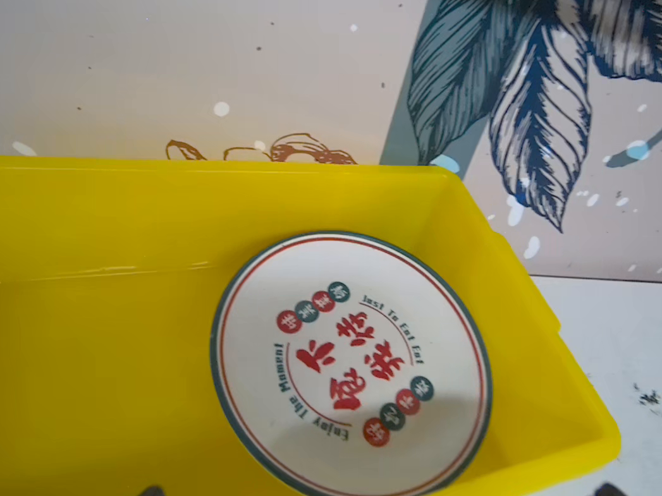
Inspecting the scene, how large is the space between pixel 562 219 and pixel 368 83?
0.265 meters

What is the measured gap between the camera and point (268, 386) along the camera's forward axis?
0.909 ft

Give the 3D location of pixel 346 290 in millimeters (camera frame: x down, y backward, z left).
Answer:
(33, -345, -15)

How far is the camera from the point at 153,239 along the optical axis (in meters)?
0.333

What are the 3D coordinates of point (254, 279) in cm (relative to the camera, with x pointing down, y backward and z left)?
(2.2, -31.4, 5.3)

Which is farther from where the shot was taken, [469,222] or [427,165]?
[427,165]

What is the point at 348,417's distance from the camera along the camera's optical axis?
27.7cm

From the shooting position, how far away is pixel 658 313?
456 mm

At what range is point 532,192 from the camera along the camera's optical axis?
1.338 feet

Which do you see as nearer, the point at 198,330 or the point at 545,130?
the point at 198,330

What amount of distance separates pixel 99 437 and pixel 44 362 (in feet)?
0.206

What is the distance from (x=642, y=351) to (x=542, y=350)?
0.234 metres

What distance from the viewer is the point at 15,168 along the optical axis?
27.4 cm

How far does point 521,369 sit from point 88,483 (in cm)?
27.8

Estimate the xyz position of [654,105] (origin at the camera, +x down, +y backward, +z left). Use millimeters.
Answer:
(-119, -354, -289)

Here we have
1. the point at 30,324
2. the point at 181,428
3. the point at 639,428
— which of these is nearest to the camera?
the point at 181,428

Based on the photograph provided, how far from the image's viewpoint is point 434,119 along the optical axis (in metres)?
0.344

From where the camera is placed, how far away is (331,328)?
319mm

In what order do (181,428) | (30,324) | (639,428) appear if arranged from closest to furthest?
(181,428) < (30,324) < (639,428)

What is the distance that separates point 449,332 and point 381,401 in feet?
0.262

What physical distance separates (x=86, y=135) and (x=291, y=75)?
0.149 m

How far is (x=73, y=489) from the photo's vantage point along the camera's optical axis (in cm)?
25.1

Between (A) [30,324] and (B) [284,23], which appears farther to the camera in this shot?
(A) [30,324]
